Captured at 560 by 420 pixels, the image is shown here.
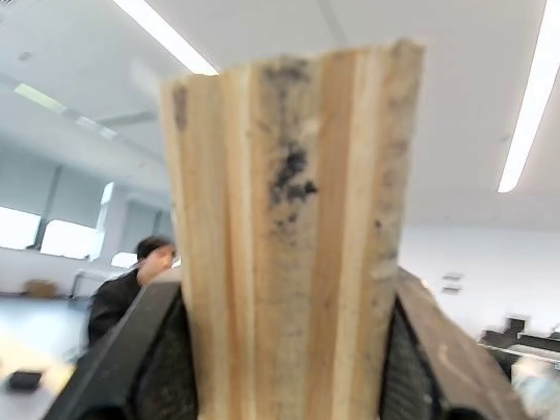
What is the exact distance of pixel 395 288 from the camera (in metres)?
0.065

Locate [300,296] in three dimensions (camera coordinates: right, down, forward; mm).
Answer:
(4, 18, 63)

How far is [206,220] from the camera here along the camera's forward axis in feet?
0.210

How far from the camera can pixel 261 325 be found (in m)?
0.065

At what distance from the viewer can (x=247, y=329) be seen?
0.216ft

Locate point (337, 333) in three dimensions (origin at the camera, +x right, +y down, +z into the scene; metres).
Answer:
(0.012, 0.026, 0.064)

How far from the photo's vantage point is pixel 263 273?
0.062 m

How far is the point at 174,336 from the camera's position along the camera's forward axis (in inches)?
2.47

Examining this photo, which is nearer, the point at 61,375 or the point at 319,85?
the point at 319,85

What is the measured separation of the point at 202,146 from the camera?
6.2cm

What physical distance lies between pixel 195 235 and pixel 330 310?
32mm

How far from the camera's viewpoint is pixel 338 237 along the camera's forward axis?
6.1cm

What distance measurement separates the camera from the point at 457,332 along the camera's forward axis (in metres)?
0.060

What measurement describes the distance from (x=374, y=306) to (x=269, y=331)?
0.023m

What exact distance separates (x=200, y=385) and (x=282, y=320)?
0.091ft

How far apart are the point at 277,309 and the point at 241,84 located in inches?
1.71

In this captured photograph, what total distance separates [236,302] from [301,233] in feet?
0.067

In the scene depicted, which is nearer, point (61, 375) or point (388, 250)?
point (388, 250)

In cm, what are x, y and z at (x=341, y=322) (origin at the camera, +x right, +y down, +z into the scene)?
(1.3, 2.4, 6.4)

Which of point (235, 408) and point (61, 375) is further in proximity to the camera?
point (61, 375)
